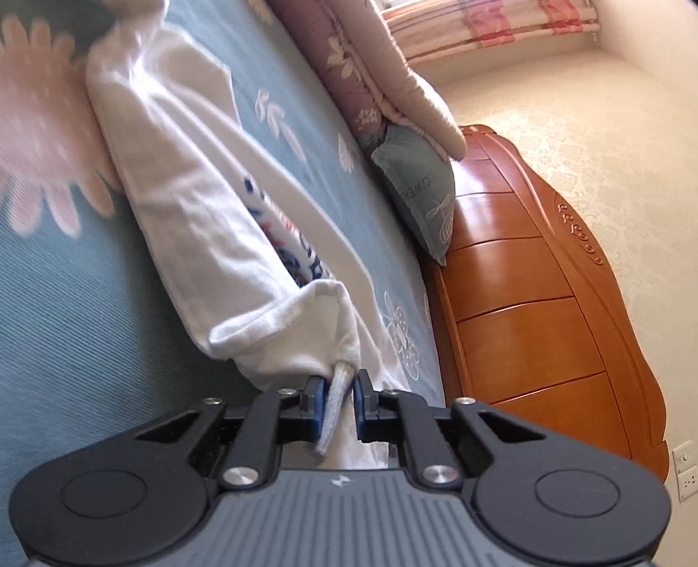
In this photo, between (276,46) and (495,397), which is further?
(495,397)

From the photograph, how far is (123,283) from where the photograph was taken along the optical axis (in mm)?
132

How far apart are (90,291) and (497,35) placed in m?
2.71

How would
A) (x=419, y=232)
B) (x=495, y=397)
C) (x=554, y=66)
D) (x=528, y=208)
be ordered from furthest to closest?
(x=554, y=66) > (x=528, y=208) > (x=419, y=232) > (x=495, y=397)

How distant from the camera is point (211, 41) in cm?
28.1

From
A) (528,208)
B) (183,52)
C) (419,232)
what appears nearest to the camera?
(183,52)

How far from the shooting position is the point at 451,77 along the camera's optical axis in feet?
7.00

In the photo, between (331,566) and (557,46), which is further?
(557,46)

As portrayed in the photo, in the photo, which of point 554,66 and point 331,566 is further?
point 554,66

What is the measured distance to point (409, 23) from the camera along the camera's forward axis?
173.5cm

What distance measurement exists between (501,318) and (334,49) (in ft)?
2.77

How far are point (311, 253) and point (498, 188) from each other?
1212 millimetres

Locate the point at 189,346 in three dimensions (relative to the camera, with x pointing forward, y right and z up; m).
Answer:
(0.157, -0.081, -0.032)

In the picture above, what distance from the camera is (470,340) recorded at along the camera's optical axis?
0.88 meters

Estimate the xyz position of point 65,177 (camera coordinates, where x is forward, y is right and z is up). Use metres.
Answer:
(0.110, -0.131, 0.051)

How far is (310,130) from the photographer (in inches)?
19.20

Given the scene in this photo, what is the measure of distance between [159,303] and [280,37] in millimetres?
655

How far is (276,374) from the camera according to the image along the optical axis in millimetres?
134

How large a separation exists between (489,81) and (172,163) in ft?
8.44

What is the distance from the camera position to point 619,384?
2.224ft

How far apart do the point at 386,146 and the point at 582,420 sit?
87.0 centimetres

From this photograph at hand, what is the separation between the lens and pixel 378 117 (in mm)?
867

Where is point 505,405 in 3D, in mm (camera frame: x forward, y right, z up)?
(740, 392, -300)
